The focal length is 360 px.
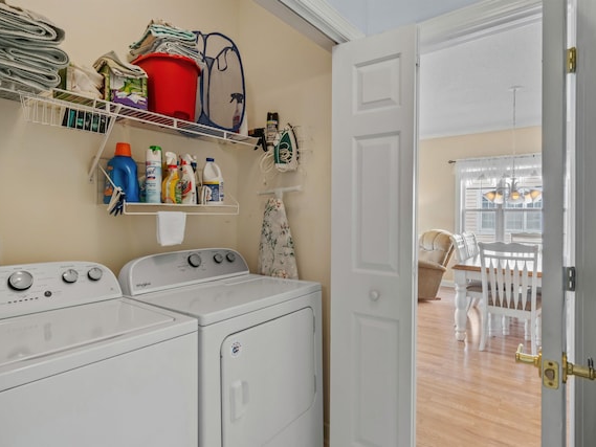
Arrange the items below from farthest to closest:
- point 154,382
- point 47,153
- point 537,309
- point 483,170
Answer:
point 483,170, point 537,309, point 47,153, point 154,382

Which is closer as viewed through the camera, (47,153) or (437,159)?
(47,153)

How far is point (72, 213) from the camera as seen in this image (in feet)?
5.10

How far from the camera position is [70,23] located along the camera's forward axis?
152 centimetres

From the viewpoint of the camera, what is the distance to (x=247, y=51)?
224cm

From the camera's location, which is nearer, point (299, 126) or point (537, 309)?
point (299, 126)

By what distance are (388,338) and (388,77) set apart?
3.70 feet

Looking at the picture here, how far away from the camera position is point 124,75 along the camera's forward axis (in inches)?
56.9

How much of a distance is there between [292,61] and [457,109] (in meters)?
3.63

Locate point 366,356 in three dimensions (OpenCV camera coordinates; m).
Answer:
(0.31, 0.60, 1.64)

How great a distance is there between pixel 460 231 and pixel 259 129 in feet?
17.3

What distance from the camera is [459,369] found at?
2.90 m

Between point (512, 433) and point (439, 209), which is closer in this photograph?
point (512, 433)

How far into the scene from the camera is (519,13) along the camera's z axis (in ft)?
4.63

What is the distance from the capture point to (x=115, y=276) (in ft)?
5.17

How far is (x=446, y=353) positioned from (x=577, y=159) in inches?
104

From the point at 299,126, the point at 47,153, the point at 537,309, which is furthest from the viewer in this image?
the point at 537,309

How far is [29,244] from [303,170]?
4.13 feet

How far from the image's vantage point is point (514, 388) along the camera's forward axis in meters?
2.59

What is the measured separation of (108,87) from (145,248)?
2.55ft

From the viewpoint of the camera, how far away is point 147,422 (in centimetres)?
107

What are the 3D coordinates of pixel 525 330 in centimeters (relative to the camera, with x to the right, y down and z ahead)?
(227, 107, 362)

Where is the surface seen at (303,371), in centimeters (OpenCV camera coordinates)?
(2, 68, 167)
